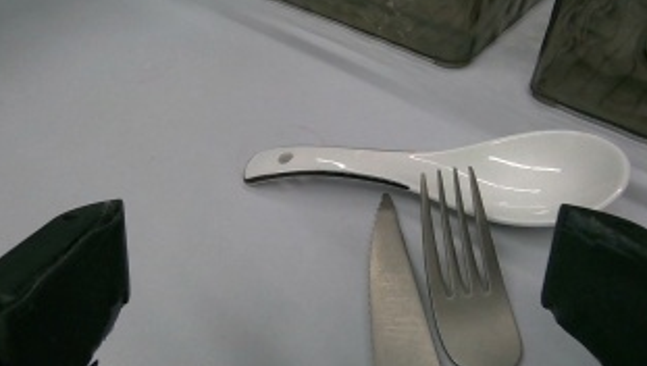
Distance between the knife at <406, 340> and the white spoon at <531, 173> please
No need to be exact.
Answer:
Roughly 8 cm in a straight line.
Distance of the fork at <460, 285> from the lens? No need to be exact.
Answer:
I'd say 15 cm.
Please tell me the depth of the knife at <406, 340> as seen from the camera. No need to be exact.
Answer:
Around 14 cm.
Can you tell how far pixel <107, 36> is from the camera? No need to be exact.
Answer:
Maybe 28 cm.
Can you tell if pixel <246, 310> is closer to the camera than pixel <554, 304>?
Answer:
No.
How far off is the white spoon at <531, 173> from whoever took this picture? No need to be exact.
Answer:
Roughly 17 cm.
